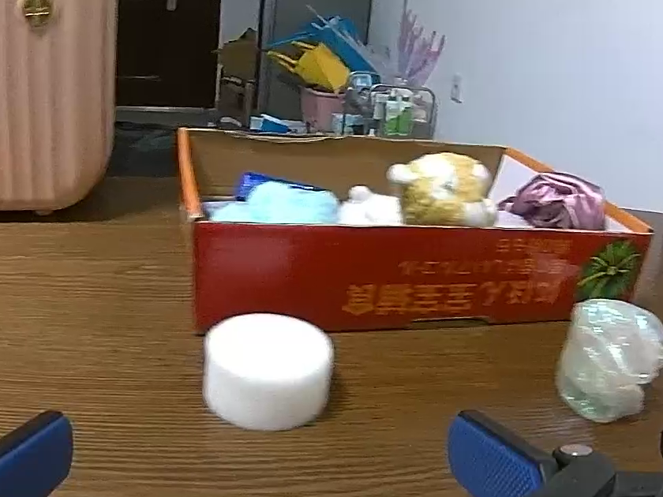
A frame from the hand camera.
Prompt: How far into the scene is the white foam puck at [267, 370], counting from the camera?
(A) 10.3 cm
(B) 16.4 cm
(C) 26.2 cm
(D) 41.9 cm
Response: C

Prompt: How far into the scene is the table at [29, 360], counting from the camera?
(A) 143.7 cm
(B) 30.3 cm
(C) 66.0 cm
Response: B

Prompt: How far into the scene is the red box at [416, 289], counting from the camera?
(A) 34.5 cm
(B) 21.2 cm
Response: A

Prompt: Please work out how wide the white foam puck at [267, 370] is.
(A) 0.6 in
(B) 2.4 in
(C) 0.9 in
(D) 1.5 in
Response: B

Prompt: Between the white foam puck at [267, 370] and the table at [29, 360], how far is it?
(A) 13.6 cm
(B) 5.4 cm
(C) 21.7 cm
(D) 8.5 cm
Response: A

